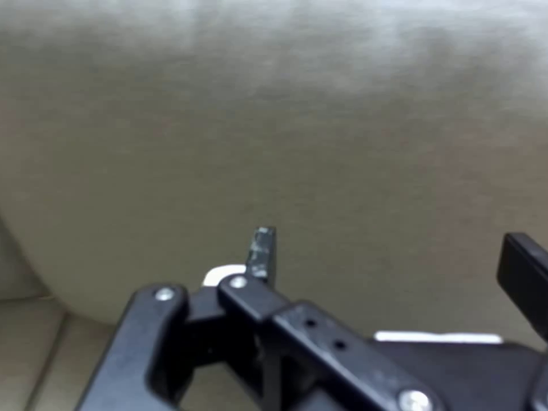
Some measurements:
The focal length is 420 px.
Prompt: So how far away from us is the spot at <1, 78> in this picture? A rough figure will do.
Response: About 37 cm

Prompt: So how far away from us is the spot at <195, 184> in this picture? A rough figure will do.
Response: About 39 cm

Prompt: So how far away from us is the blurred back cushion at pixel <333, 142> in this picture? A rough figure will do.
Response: About 34 cm

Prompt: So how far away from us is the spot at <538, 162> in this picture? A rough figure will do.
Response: About 32 cm

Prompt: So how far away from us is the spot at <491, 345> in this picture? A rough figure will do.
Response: About 9 cm

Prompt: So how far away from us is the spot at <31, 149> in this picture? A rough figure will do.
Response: About 40 cm

